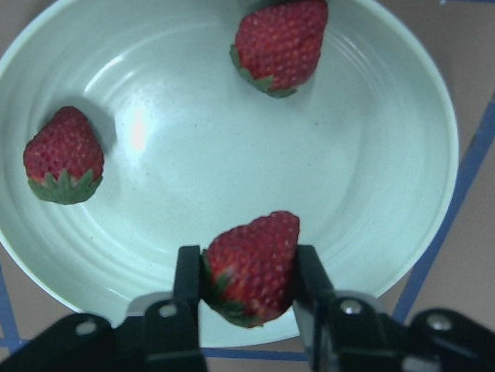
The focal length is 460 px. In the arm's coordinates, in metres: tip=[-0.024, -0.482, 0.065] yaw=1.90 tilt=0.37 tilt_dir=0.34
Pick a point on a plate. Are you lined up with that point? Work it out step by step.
Plate: pixel (354, 153)
Where the gripper would land: (248, 270)
Offset right in the picture ≈ 0.049 m
Offset up in the picture ≈ 0.010 m
Picture right, in the arm's axes = (cos(yaw), sin(yaw)) = (cos(1.90), sin(1.90)) = (-0.323, 0.946)
Picture up, in the arm's axes = (-sin(yaw), cos(yaw)) = (-0.946, -0.323)
Move = offset right × picture right + offset up × picture up = 0.049 × (-0.323, 0.946) + 0.010 × (-0.946, -0.323) = (-0.025, 0.043) m
New position = tip + move = (-0.024, -0.482) + (-0.025, 0.043) = (-0.049, -0.439) m
Distance to move = √((-0.025)² + 0.043²) = 0.050 m
Lined up (within 0.02 m)? 0.050 ≥ 0.02, so no
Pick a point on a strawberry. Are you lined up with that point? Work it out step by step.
Strawberry: pixel (63, 156)
Where the gripper would land: (248, 270)
Offset right in the picture ≈ -0.069 m
Offset up in the picture ≈ 0.027 m
Picture right, in the arm's axes = (cos(yaw), sin(yaw)) = (cos(1.90), sin(1.90)) = (-0.323, 0.946)
Picture up, in the arm's axes = (-sin(yaw), cos(yaw)) = (-0.946, -0.323)
Move = offset right × picture right + offset up × picture up = -0.069 × (-0.323, 0.946) + 0.027 × (-0.946, -0.323) = (-0.003, -0.074) m
New position = tip + move = (-0.024, -0.482) + (-0.003, -0.074) = (-0.027, -0.556) m
Distance to move = √((-0.003)² + (-0.074)²) = 0.074 m
Lined up (within 0.02 m)? 0.074 ≥ 0.02, so no
